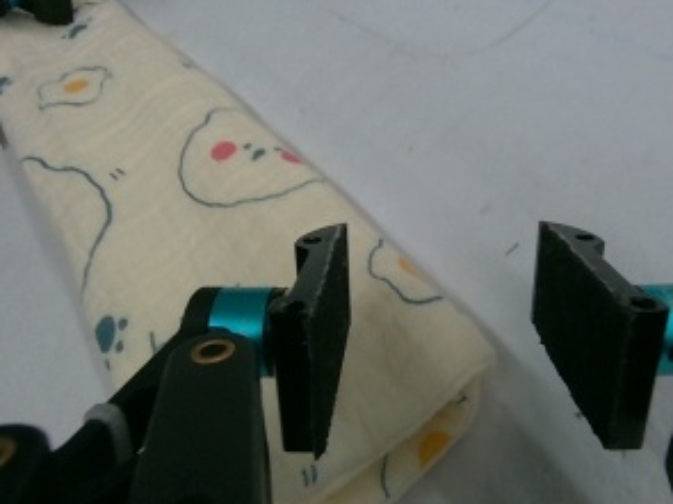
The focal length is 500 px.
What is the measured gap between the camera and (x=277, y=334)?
0.224ft

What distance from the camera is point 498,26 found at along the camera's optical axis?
0.546 feet

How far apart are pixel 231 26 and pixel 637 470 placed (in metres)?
0.232

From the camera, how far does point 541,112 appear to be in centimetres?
14.1

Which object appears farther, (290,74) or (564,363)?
(290,74)

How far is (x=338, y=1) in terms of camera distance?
21.1 cm

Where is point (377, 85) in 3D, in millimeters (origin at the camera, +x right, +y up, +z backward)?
(15, 59, -175)

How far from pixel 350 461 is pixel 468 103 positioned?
0.374 ft

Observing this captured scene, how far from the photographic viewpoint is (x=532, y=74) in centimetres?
15.0

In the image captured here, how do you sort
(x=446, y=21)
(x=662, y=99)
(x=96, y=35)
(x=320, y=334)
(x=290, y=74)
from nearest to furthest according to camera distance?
(x=320, y=334)
(x=662, y=99)
(x=446, y=21)
(x=290, y=74)
(x=96, y=35)

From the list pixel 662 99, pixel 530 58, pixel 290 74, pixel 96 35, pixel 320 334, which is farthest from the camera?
pixel 96 35

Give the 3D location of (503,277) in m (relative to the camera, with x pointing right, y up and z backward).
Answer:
(0.042, -0.006, -0.121)

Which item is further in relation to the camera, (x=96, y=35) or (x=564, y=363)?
(x=96, y=35)

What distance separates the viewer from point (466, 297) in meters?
0.123

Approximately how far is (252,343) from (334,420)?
31 mm

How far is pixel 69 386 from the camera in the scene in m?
0.161

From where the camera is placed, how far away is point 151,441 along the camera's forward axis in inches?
2.05

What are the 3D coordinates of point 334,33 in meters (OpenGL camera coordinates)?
(-0.001, 0.089, -0.201)

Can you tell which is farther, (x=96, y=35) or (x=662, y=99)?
(x=96, y=35)

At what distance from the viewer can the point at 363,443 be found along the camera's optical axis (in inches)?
3.46

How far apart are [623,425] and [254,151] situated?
12.7 cm

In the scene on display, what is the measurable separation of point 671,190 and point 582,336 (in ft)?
0.214

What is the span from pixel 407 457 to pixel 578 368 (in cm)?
4.1
